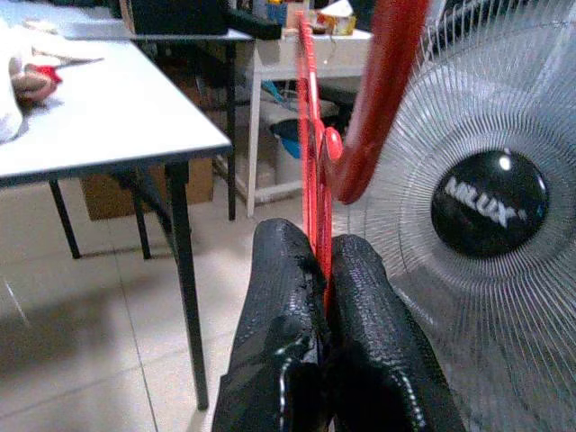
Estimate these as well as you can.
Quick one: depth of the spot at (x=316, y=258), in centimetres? approx. 7.5 cm
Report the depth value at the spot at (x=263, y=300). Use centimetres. approx. 6.3 cm
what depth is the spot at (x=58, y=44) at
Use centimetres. approx. 68.6 cm
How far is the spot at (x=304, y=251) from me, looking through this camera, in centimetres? approx. 7.4 cm
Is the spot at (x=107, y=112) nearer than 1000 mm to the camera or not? yes
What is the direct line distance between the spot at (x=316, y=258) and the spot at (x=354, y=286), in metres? approx. 0.010 m
